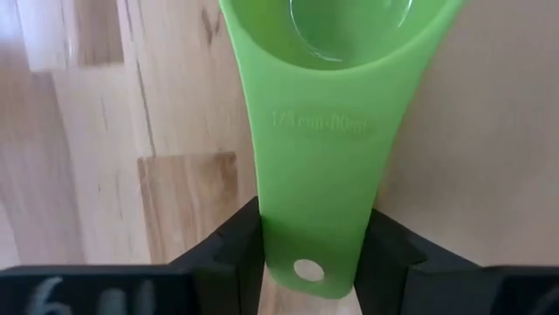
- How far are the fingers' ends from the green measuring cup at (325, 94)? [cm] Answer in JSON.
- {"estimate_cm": 6}
